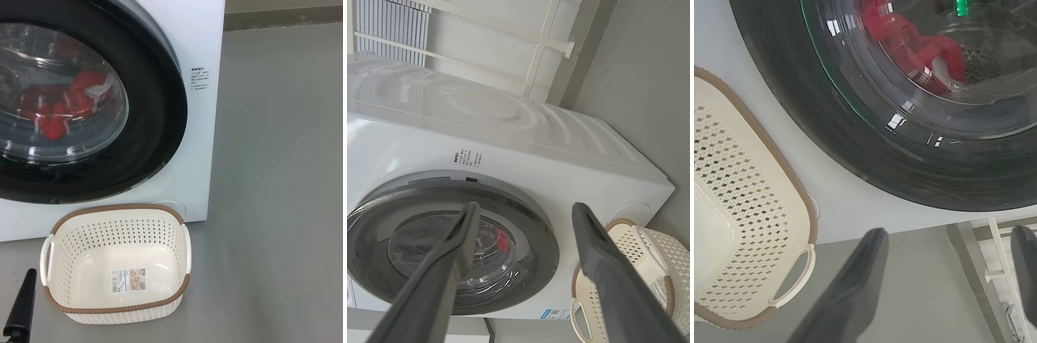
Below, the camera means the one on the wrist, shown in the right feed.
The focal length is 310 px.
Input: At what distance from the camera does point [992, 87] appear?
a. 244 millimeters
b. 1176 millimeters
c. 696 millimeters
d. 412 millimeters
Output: d. 412 millimeters
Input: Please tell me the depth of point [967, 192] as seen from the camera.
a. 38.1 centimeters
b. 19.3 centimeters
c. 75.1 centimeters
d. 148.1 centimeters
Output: a. 38.1 centimeters
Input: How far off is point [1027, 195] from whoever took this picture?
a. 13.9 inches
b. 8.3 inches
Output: a. 13.9 inches
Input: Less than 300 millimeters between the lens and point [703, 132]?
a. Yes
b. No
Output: b. No
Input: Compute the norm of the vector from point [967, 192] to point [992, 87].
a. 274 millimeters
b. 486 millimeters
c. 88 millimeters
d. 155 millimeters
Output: d. 155 millimeters
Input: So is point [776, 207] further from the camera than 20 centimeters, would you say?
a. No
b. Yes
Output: b. Yes
